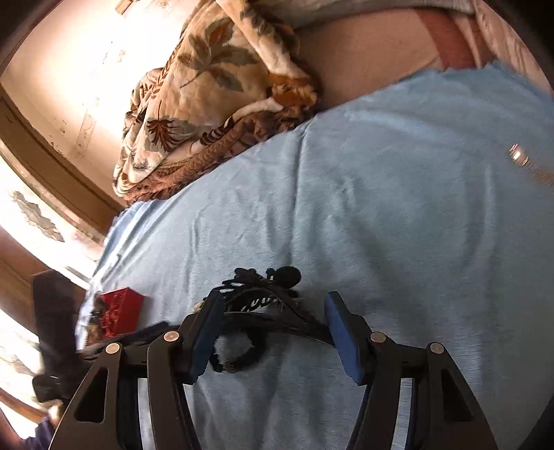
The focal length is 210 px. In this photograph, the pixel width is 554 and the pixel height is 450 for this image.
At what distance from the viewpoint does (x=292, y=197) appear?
0.220 metres

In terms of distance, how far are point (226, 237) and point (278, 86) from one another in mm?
270

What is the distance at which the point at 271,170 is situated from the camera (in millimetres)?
276

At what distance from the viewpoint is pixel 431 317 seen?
0.303 feet

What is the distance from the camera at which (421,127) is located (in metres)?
0.162

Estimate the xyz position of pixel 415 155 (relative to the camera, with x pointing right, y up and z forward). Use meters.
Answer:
(0.131, 0.077, 0.152)

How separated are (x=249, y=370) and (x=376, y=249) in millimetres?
134

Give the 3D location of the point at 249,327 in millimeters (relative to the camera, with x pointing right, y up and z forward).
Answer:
(-18, -69, 154)

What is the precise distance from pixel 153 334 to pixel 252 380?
5.10 inches

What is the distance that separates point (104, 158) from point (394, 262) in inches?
55.62

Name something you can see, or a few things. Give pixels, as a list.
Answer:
- black necklace (263,301)

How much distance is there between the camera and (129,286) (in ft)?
1.209

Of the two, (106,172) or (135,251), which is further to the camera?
(106,172)

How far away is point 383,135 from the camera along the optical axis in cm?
18.9

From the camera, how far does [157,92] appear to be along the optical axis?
32.4 cm

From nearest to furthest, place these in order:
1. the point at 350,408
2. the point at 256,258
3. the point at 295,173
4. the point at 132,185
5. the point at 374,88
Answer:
the point at 350,408, the point at 256,258, the point at 295,173, the point at 374,88, the point at 132,185

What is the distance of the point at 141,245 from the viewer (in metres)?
0.443

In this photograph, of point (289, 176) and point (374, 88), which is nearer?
point (289, 176)
